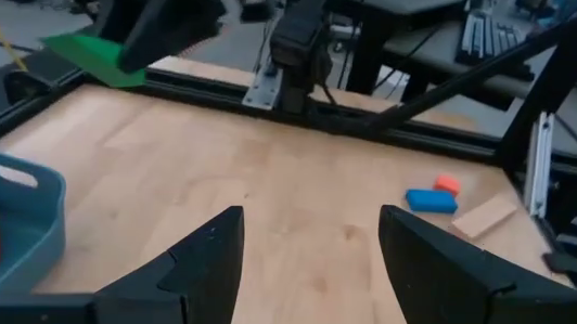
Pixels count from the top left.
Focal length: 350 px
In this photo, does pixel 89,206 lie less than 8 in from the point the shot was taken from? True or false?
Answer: False.
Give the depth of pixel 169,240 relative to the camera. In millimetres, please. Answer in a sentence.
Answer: From the viewpoint of this photo, pixel 169,240 is 363 mm away.
